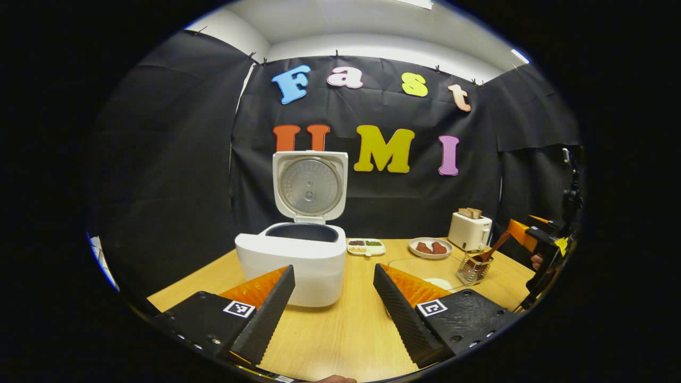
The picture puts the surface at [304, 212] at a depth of 20.3 in.
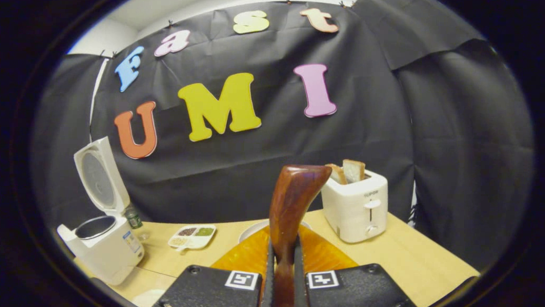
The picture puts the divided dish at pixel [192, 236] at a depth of 18.1 in.
